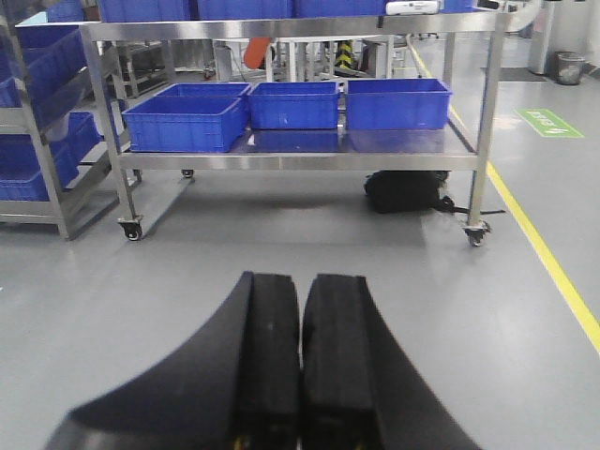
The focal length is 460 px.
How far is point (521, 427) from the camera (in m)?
1.133
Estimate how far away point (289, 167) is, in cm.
179.9
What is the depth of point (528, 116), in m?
3.454
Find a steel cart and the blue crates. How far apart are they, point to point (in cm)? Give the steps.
Steel cart: at (282, 30), depth ≈ 159.8 cm
Blue crates: at (183, 123), depth ≈ 183.7 cm
Offset across the image ≈ 48.3 cm
Depth offset = 183.7 − 159.8 = 23.9 cm
Straight-line distance = √(offset across the image² + depth offset²) = √(48.3² + 23.9²) = 53.9 cm
